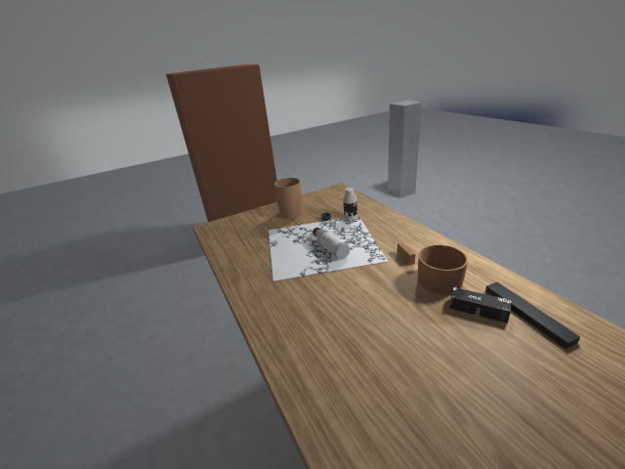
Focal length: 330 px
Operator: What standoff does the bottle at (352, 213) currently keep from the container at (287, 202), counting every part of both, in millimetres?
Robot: 164 millimeters
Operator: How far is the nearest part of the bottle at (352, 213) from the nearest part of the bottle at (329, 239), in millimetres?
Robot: 143 millimeters
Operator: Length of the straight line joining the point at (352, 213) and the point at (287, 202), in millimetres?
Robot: 240 millimeters
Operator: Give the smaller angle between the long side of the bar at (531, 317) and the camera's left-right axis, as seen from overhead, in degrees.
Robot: 68 degrees
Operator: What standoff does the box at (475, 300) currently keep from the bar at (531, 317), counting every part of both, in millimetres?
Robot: 9 millimeters
